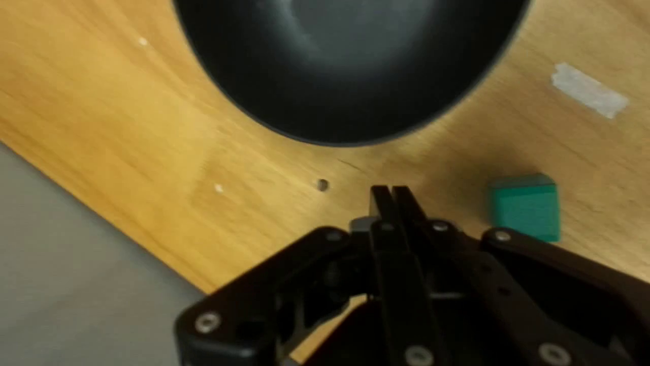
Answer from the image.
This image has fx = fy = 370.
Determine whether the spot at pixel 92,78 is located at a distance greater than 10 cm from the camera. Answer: yes
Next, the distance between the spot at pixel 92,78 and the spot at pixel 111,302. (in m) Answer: 0.186 m
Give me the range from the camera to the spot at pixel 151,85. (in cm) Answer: 29.4 cm
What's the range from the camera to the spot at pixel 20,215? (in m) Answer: 0.319 m
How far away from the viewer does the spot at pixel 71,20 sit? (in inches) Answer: 11.8 in
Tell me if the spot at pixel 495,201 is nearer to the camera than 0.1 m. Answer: no
